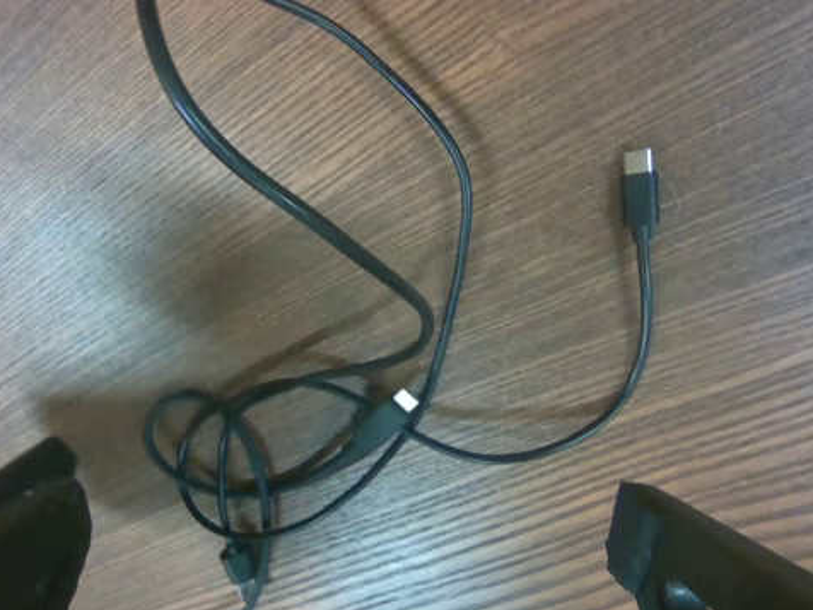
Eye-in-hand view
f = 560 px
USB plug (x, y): (641, 185)
